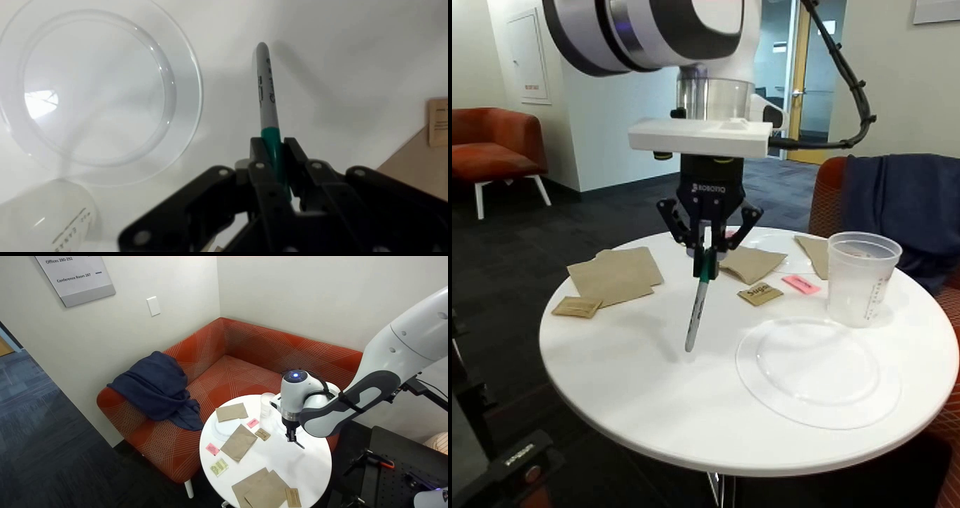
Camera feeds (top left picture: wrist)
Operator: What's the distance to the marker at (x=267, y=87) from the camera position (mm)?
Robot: I'd estimate 192 millimetres.
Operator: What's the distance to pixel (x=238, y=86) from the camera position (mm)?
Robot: I'd estimate 247 millimetres.
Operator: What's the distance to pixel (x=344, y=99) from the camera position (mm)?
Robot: I'd estimate 251 millimetres.
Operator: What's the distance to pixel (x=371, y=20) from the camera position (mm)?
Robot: I'd estimate 235 millimetres.
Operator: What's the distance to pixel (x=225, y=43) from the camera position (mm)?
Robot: I'd estimate 238 millimetres.
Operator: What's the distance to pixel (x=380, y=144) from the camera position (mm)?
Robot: I'd estimate 261 millimetres.
